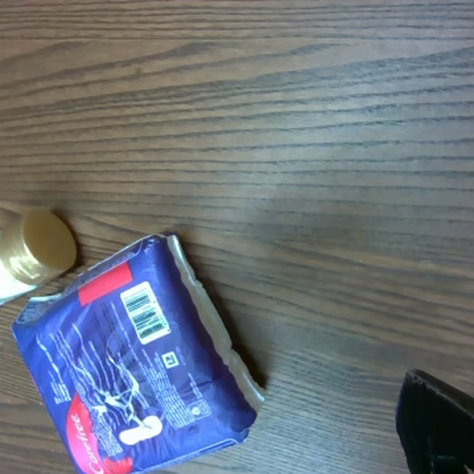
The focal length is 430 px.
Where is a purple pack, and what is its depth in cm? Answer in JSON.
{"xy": [153, 395], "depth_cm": 25.0}
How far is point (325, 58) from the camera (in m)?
0.250
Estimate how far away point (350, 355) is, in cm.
26.7
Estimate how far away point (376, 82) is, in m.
0.243
